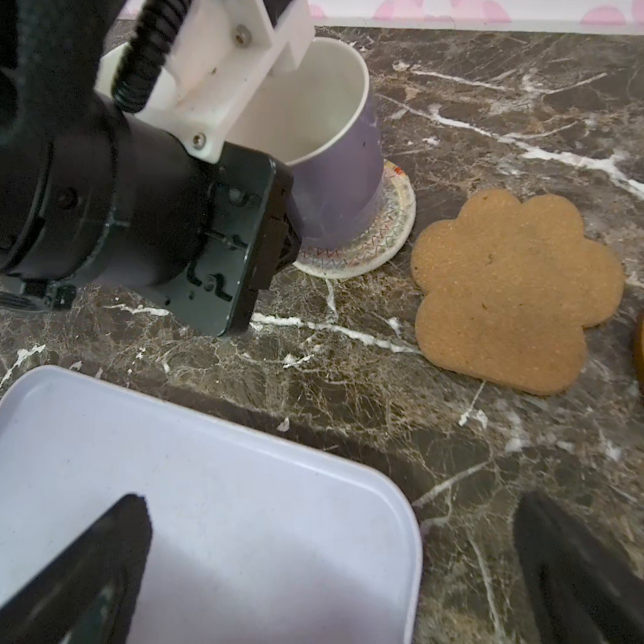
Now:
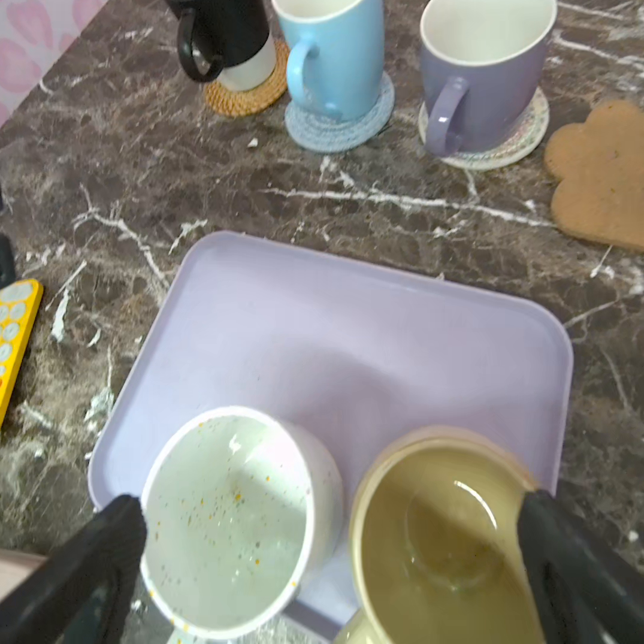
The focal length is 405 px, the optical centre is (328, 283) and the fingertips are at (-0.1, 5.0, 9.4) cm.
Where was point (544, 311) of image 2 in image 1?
[392, 487]
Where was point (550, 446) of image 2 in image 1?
out of view
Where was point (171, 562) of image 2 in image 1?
out of view
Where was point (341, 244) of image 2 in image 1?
[180, 376]
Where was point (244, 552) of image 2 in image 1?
out of view
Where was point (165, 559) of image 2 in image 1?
out of view
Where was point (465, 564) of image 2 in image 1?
out of view
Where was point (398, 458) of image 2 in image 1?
out of view
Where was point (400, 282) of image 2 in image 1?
[233, 439]
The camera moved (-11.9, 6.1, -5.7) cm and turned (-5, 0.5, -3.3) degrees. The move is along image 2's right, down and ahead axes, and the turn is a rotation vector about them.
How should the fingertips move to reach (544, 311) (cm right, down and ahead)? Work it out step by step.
Same point in image 1: (392, 487)
Lens distortion: small
Corrected for the turn = (392, 487) rotated by (5, -0.5, 3.3) degrees = (376, 447)
Shift in x = 376 - 544 = -168 px
Pixels from centre = 376 - 328 = 48 px
Depth = (focal length * move right - pixels from centre * move ahead) / shift = (405 * (-11.9) - 48 * (-5.7)) / (-168) = (-4819.5 - (-273.6)) / (-168) = -4545.9 / (-168) = 27.1 cm
Right of the camera = (x - centre x) * depth / focal length = (544 - 328) * 27.1 / 405 = 14.5 cm
Down from the camera = (y - centre y) * depth / focal length = (311 - 283) * 27.1 / 405 = 1.9 cm
From the fingertips = (right, down, depth) - fingertips = (14.5, 1.9, 27.1) - (-0.1, 5.0, 9.4) = (14.6, -3.1, 17.7) cm
If I closed now, would that point be between the fingertips? no
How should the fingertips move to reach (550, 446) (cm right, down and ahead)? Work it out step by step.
Same point in image 1: out of view, so can't triangulate
Estimated depth ~ 24.3 cm
Right of the camera ~ 13.4 cm
Down from the camera ~ 9.2 cm
From the fingertips = (right, down, depth) - fingertips = (13.4, 9.2, 24.3) - (-0.1, 5.0, 9.4) = (13.5, 4.2, 14.9) cm
If I closed now, would that point be between the fingertips? no
